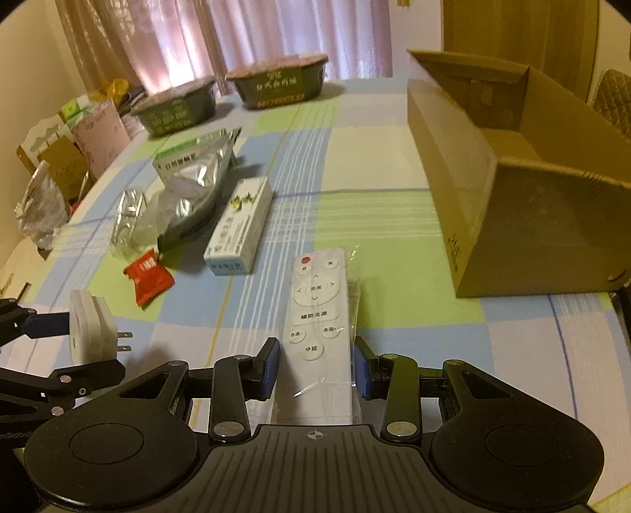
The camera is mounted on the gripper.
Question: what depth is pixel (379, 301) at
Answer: Seen from the camera, pixel (379, 301) lies at a depth of 23.8 centimeters.

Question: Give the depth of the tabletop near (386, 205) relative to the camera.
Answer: The camera depth at the tabletop near (386, 205) is 30.9 centimeters.

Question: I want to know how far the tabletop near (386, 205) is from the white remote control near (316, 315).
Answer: The direct distance between the tabletop near (386, 205) and the white remote control near (316, 315) works out to 19.9 centimeters.

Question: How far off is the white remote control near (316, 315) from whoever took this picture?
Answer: From where the picture was taken, the white remote control near (316, 315) is about 15.3 centimeters away.

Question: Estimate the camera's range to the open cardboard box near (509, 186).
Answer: The camera depth at the open cardboard box near (509, 186) is 13.6 centimeters.

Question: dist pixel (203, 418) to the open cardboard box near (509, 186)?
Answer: The estimated distance from the open cardboard box near (509, 186) to pixel (203, 418) is 25.4 centimeters.

